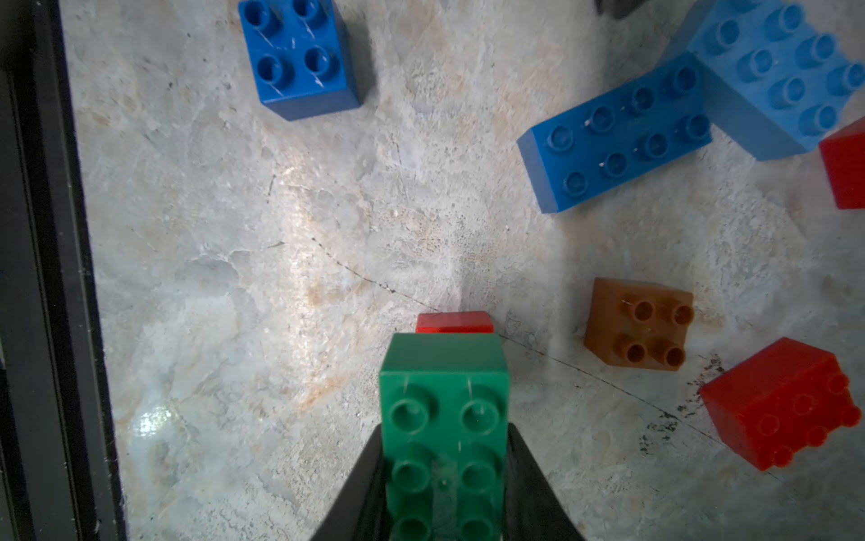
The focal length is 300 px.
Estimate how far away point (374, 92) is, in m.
0.126
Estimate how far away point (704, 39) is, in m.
0.112
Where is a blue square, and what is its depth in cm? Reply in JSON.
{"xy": [599, 145], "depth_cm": 11.4}
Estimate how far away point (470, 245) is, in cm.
13.6
